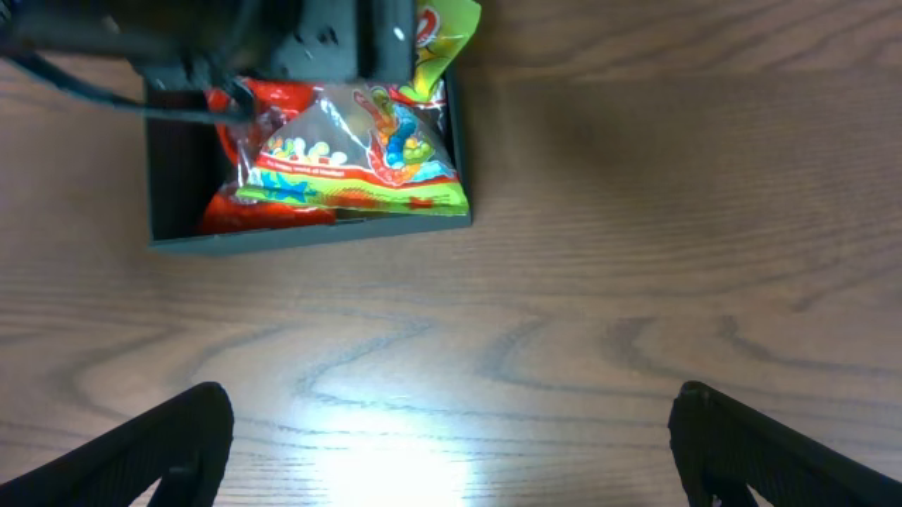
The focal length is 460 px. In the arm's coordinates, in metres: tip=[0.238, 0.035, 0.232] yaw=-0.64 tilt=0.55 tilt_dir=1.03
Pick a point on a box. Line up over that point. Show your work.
Box: pixel (186, 157)
Spot straight below the gripper: (468, 338)
Offset right in the image ≈ -0.197 m
Offset up in the image ≈ 0.127 m
Image right, in the arm's axes = (cos(yaw), sin(yaw)) = (cos(-0.64), sin(-0.64)) = (0.802, -0.597)
Image up, in the arm's axes = (-sin(yaw), cos(yaw)) = (0.597, 0.802)
Move = offset right × image right + offset up × image up = -0.197 × (0.802, -0.597) + 0.127 × (0.597, 0.802) = (-0.082, 0.219) m
Target = tip + move = (0.238, 0.035) + (-0.082, 0.219) = (0.156, 0.254) m
Length of the move = √((-0.082)² + 0.219²) = 0.234 m
Lined up before moving (within 0.02 m)? 0.234 ≥ 0.02, so no
